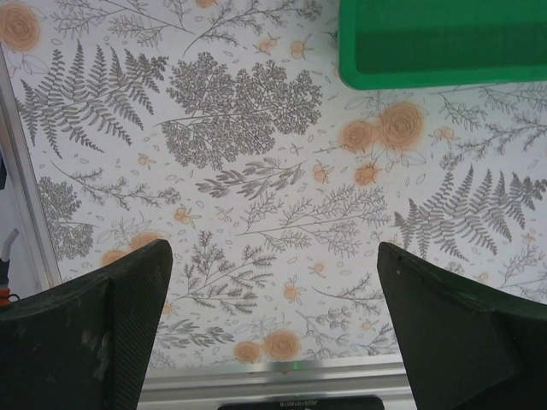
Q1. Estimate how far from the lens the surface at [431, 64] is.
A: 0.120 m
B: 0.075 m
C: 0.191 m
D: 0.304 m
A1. D

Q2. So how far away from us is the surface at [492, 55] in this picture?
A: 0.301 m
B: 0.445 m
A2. A

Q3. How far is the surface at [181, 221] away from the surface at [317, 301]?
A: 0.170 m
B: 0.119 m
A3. A

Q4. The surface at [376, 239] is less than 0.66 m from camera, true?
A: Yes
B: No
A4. A

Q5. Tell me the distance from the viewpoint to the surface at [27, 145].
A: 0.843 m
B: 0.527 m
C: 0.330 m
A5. C

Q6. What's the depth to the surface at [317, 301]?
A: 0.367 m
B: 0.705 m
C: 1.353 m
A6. A

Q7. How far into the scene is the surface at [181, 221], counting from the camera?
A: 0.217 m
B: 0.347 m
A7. B

